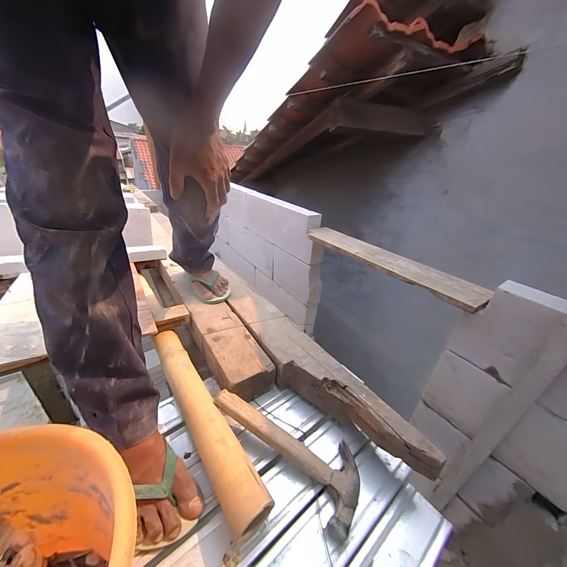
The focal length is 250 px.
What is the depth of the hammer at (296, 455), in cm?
46.6
